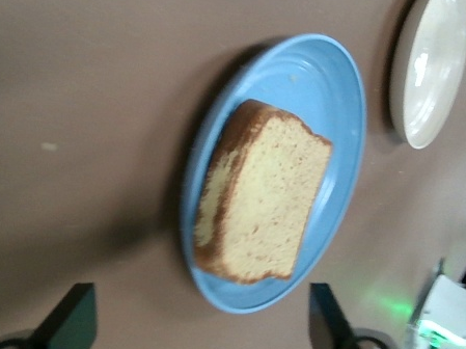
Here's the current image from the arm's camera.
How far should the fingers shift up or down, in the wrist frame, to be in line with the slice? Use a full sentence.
In the gripper frame, the vertical correction needed to align with the slice is 0.043 m up.
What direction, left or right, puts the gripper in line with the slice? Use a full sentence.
To grasp the slice, the jaws have to slide right.
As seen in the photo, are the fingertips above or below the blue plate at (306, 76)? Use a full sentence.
In the photo, the fingertips are below the blue plate at (306, 76).
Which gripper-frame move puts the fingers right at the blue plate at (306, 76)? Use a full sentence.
Seen from the gripper's frame, the fingertips reach the blue plate by moving 0.067 m right, 0.099 m up and 0.137 m forward.
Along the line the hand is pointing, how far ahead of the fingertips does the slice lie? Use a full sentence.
Along the gripper's pointing direction, the slice lies ahead of the fingertips by 0.069 m.
